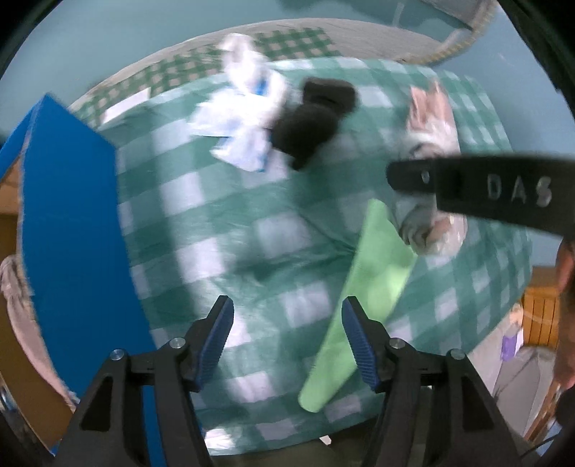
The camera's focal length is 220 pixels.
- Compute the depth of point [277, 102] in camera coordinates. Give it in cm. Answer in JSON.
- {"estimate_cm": 14.4}
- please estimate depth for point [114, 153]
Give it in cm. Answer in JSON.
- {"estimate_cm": 15.2}
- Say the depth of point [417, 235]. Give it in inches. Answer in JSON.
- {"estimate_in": 4.2}
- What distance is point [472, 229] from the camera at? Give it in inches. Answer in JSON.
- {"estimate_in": 7.4}
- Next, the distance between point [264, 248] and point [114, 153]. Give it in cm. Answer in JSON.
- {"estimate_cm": 17.4}
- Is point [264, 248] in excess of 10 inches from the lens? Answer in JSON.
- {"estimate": false}
